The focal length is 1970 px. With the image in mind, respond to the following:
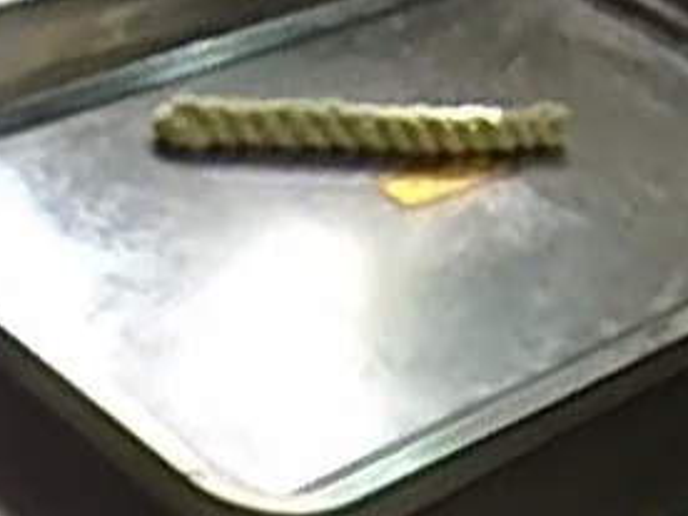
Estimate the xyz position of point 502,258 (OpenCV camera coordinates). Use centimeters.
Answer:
(7.9, 0.0, 100.2)

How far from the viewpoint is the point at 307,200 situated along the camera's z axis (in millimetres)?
1028

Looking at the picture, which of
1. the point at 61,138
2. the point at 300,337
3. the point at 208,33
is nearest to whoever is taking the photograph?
the point at 300,337

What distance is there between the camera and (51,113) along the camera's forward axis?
1.051 metres

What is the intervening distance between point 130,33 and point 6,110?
125mm

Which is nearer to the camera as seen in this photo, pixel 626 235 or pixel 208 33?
pixel 626 235

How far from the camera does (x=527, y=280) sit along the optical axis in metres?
0.983

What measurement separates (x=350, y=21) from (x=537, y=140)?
17.4cm

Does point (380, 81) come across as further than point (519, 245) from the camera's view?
Yes

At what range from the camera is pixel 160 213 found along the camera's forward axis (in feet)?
3.288

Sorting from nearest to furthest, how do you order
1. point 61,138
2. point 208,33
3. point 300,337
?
point 300,337 < point 61,138 < point 208,33

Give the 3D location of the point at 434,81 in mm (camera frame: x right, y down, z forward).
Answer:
(54, -105, 1176)

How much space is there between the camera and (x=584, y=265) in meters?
1.001

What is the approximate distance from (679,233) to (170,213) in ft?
0.872

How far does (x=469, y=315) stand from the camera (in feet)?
3.165

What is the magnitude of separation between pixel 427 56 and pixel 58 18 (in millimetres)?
230

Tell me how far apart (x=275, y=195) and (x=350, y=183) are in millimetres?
42

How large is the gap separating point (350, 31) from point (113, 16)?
0.157m

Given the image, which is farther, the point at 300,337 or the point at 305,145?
the point at 305,145

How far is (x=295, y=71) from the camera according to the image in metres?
1.163

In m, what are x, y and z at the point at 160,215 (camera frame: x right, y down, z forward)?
(-0.093, -0.022, 1.000)

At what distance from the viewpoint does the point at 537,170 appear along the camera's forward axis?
1.087 metres

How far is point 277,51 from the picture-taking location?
117.0 cm
